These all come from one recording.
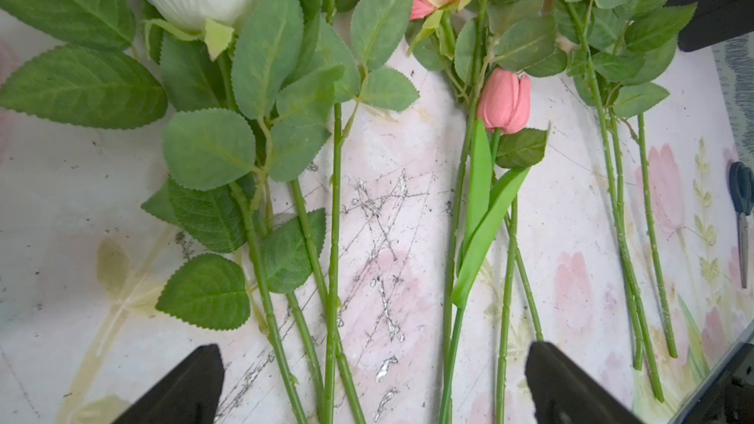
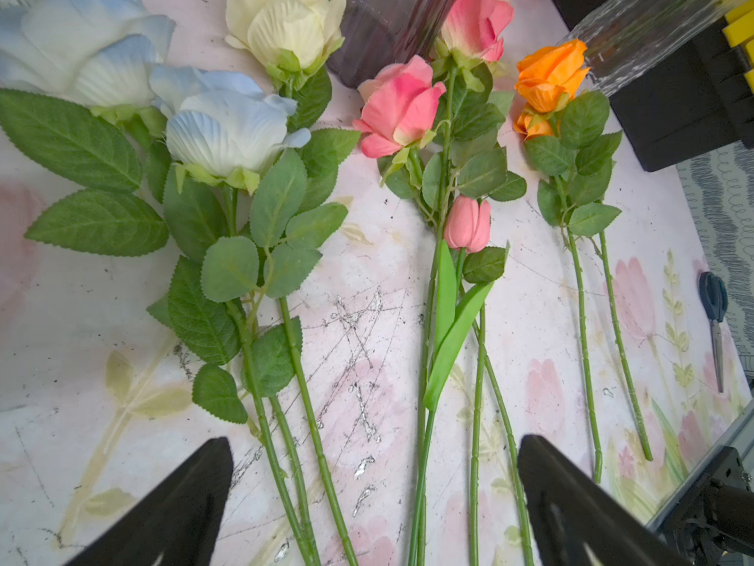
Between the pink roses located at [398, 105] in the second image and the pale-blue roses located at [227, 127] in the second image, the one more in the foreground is the pale-blue roses.
